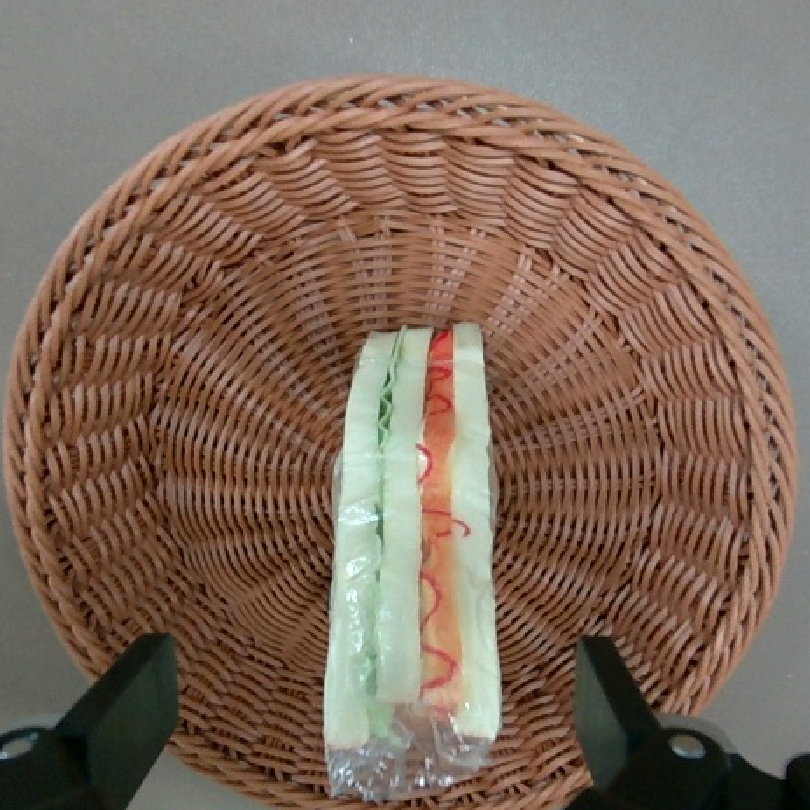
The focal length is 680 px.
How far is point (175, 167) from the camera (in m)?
0.225
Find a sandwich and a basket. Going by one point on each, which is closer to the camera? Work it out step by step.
Sandwich: pixel (411, 558), depth ≈ 20.3 cm
Basket: pixel (147, 455), depth ≈ 29.9 cm
Compare the depths: 20.3 < 29.9
Answer: sandwich
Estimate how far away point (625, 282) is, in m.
0.247
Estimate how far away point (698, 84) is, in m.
0.252
